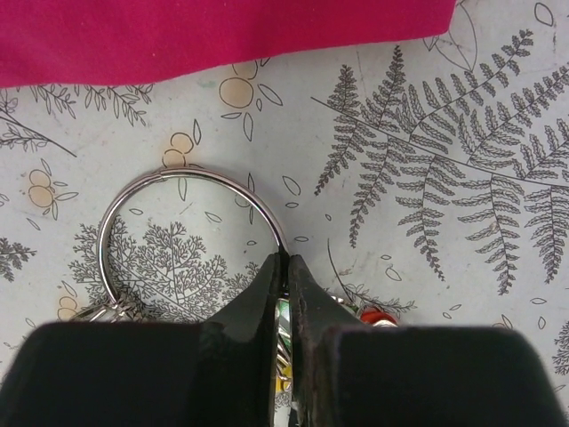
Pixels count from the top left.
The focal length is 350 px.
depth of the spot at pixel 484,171 0.136 m, roughly.
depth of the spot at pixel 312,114 0.131 m, roughly.
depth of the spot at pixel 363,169 0.137 m, roughly.
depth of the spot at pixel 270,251 0.150 m, roughly.
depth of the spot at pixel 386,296 0.156 m, roughly.
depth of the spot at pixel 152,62 0.116 m, roughly.
